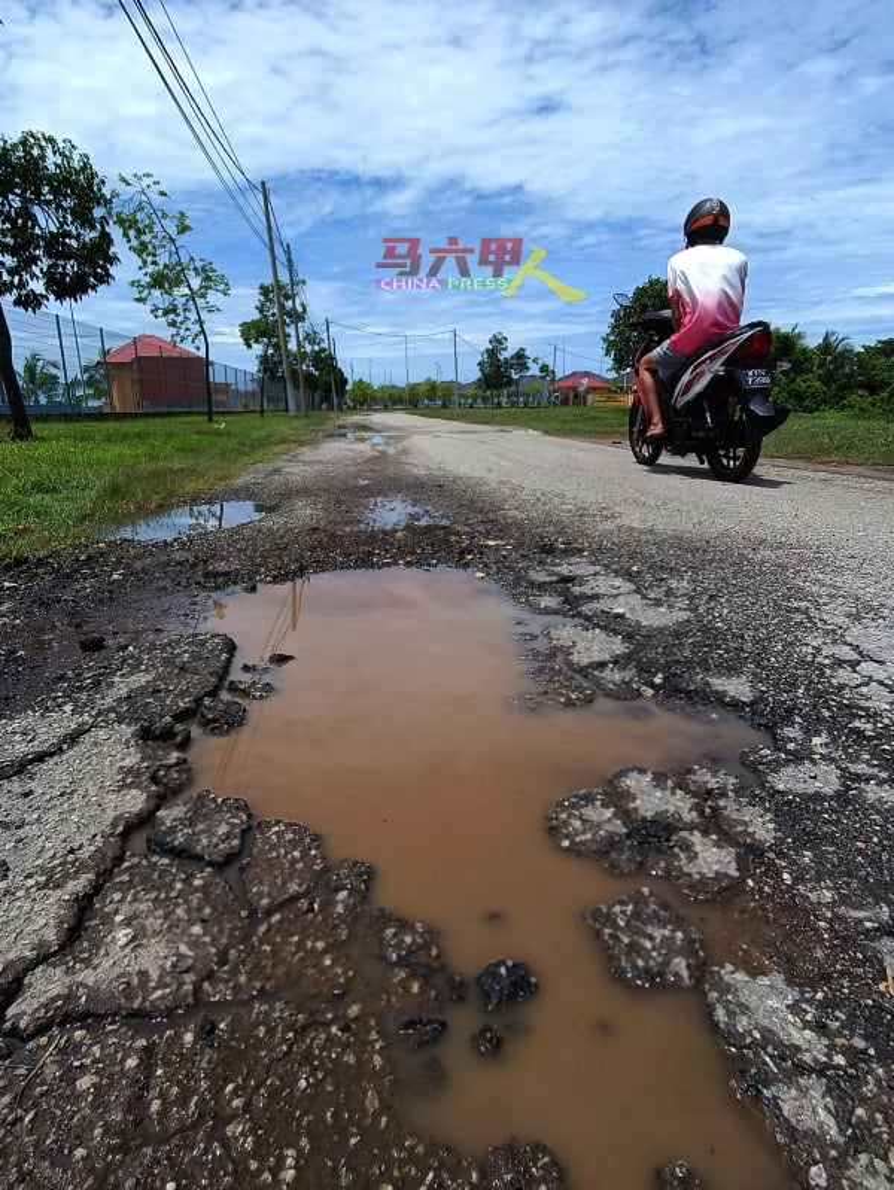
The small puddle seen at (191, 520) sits 462.1 centimetres from the camera.
